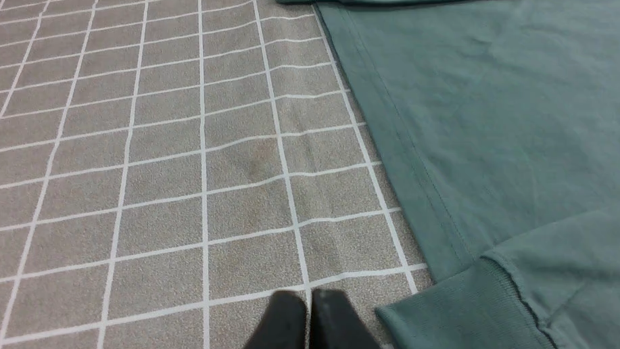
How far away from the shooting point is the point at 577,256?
0.934ft

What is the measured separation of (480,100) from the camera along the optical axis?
0.39m

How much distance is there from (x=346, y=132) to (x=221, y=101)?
0.314 feet

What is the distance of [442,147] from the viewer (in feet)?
1.16

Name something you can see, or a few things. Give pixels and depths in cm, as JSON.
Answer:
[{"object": "cuff", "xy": [454, 328], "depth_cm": 26.0}]

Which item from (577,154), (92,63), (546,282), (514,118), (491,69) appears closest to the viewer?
(546,282)

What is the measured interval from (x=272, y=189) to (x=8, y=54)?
303 millimetres

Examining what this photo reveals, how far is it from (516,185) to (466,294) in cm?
8.0

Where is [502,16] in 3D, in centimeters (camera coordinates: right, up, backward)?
(14.3, 11.8, -46.2)

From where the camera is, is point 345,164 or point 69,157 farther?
point 69,157

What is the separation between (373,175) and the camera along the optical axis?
13.50 inches

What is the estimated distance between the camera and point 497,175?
332mm

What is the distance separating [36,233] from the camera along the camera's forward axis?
0.34 metres

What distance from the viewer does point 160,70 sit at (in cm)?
45.9

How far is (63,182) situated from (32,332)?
11.0 cm

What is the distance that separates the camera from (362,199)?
0.33 meters

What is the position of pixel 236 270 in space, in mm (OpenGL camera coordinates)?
(-36, -47, -299)

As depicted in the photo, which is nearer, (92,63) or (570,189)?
(570,189)
